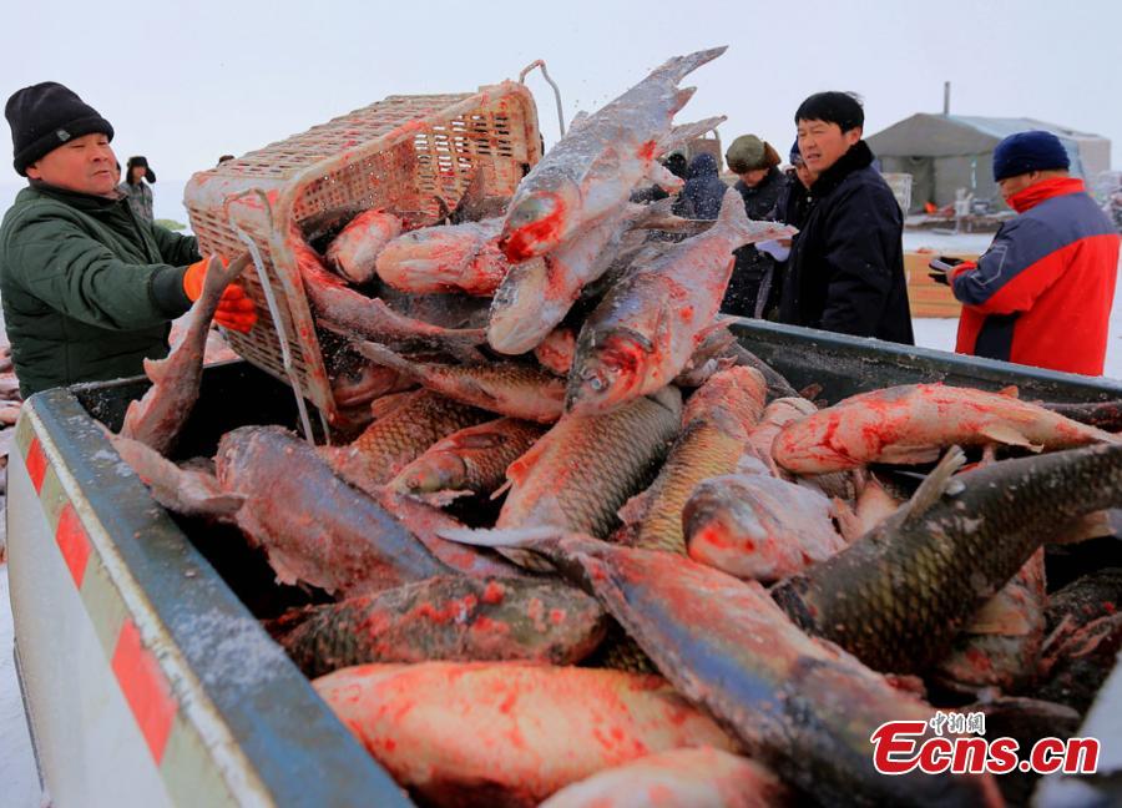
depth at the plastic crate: 7.7ft
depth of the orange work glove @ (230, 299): 6.9ft
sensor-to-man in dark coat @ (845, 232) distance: 9.2ft
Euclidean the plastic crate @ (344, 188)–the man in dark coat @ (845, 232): 4.6ft
